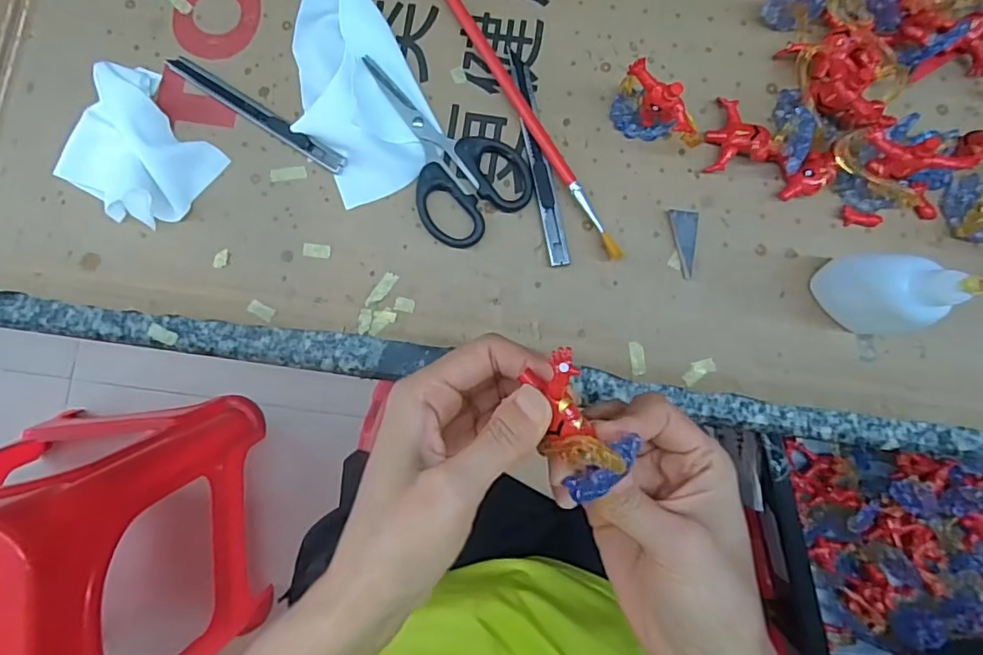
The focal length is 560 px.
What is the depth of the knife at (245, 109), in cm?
33.4
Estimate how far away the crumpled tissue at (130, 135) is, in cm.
32.2
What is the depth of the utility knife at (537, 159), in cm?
33.0
